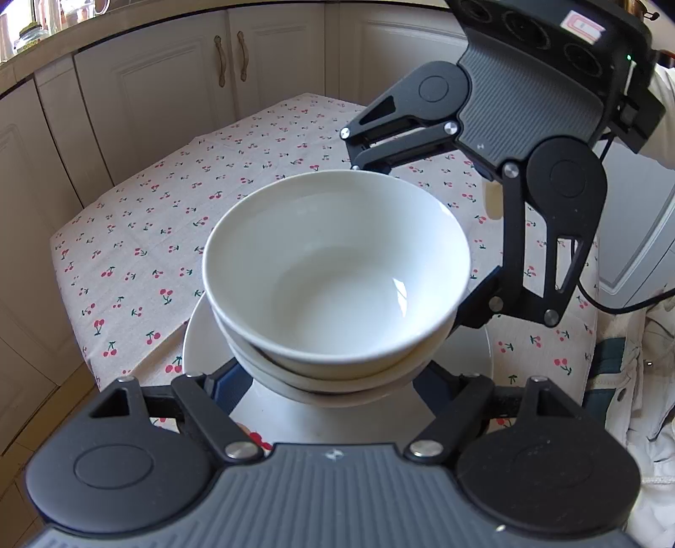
[INFO] Euclidean distance pixel (x=328, y=295) to the top bowl at (x=398, y=291): 34 mm
[INFO] Euclidean distance pixel (x=595, y=182) to pixel (x=477, y=480): 138 mm
[INFO] Euclidean distance pixel (x=145, y=345) to pixel (x=222, y=160): 286 mm
[INFO] Euclidean distance pixel (x=132, y=139) to pixel (x=234, y=21): 387 mm
[INFO] the top bowl at (x=398, y=291) distance to camera: 151 mm
[INFO] range to pixel (x=145, y=345): 220 mm
